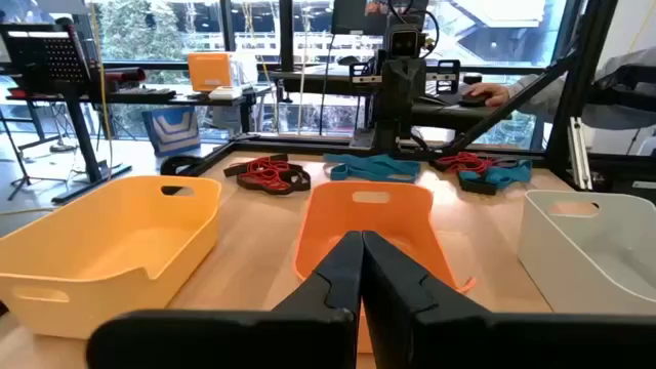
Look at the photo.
1. Project the fingertip-to-yellow basket at 98,262 vector onto the approach axis: how long is it (centimeters)? No need to be exact.
23 cm.
2. Is the yellow basket at 98,262 located on the left relative to the gripper in this image?
Yes.
3. how far left-right is the pale whitish basket at 588,260 relative to the hand
In centimeters, please. No need to be exact.
Right: 20 cm.
4. How much up-down offset separates the pale whitish basket at 588,260 from the TCP's approach line in the tool frame (centimeters)? No need to be exact.
Down: 9 cm.
5. How far is the yellow basket at 98,262 from the tool's pointing line, up or down, in the wrist camera image (centimeters)? No need to be exact.
Down: 15 cm.
6. What's the remaining forward stroke to the pale whitish basket at 588,260 (centimeters)? No need to be exact.
14 cm.
